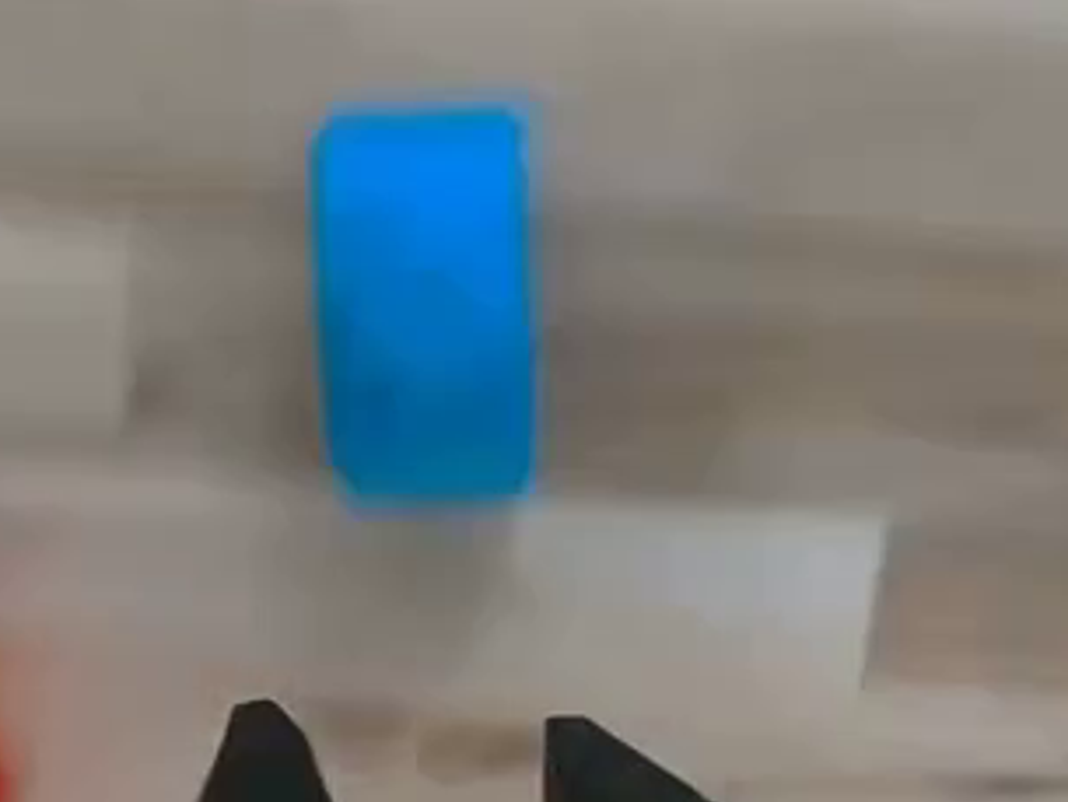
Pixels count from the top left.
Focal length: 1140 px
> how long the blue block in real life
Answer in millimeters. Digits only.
60
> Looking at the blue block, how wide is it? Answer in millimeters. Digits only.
32
